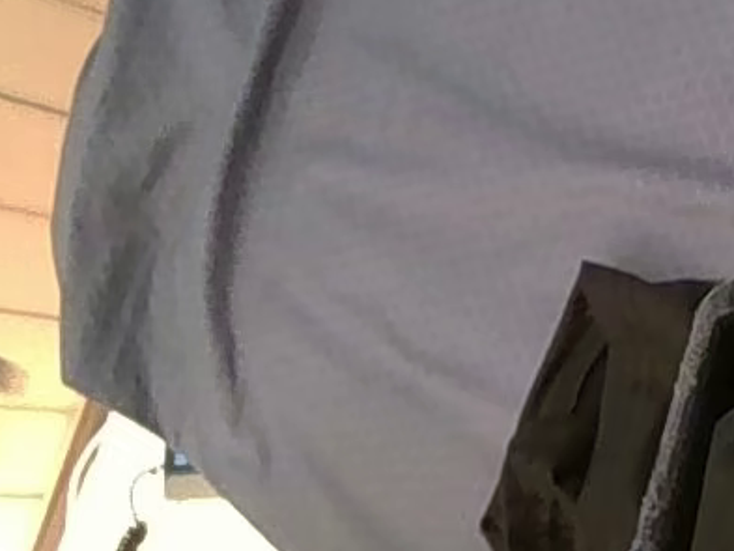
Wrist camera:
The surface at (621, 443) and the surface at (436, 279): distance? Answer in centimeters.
12.9 centimeters.

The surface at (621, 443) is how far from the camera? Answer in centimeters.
42.4 centimeters.

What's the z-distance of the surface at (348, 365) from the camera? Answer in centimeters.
55.2 centimeters.

